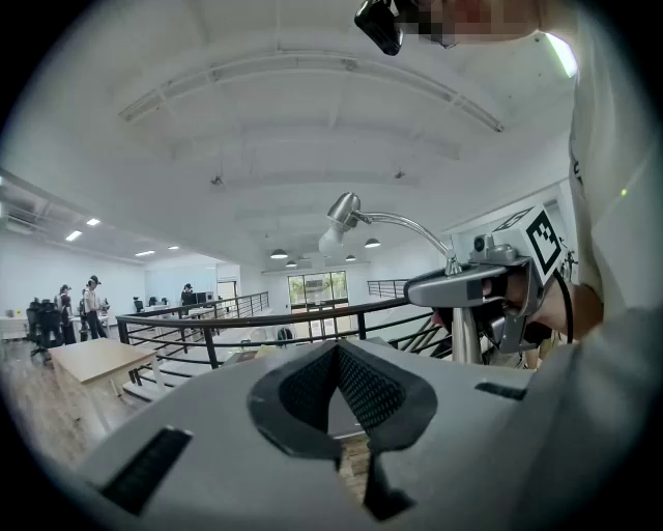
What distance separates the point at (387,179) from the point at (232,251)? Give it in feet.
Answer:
about 16.9 feet
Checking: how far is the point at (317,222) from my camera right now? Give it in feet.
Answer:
about 18.3 feet
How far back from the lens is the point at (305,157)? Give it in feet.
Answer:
about 9.2 feet
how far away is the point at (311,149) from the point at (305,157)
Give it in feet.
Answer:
about 0.7 feet
